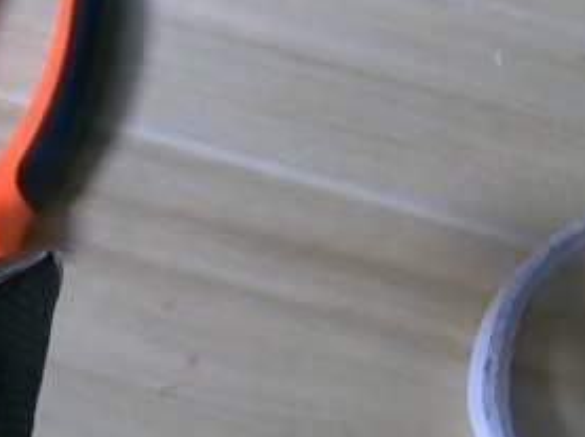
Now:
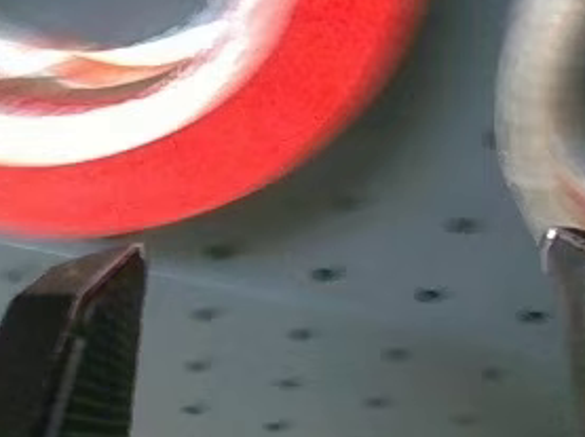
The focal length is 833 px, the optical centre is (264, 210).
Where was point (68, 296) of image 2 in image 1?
on the gripper
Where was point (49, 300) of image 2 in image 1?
on the gripper
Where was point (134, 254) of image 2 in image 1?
on the gripper
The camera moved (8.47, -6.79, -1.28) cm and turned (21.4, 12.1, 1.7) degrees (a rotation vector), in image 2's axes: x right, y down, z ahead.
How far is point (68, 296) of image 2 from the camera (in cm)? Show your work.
Match in image 1: it moves with the camera, so can't triangulate
Depth by eye ≈ 7.9 cm
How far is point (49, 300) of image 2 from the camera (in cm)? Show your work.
Match in image 1: it moves with the camera, so can't triangulate
Depth by eye ≈ 7.8 cm
